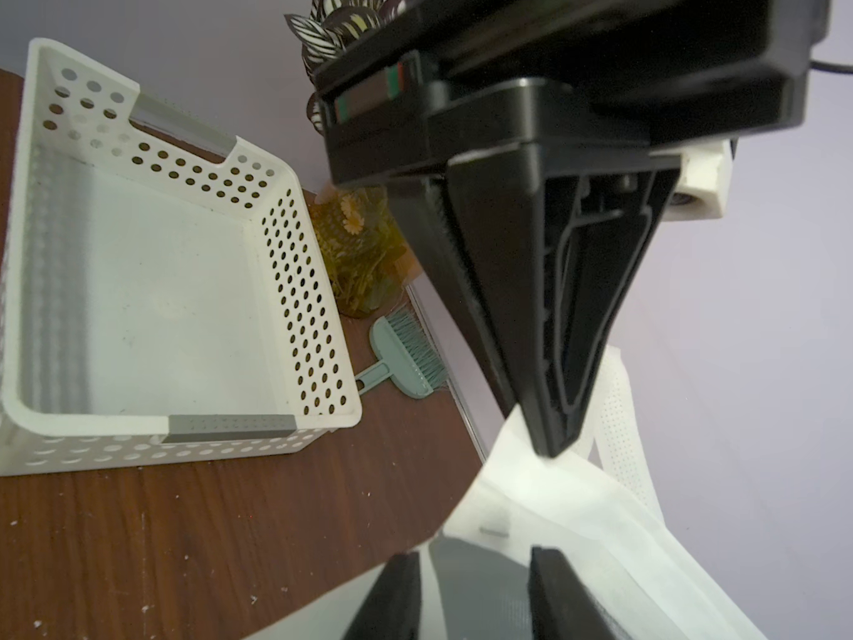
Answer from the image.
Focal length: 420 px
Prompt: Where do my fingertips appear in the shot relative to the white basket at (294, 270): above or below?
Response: below

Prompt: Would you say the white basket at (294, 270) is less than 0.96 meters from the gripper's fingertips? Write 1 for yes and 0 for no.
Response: 1

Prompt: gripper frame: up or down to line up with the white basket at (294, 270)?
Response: down

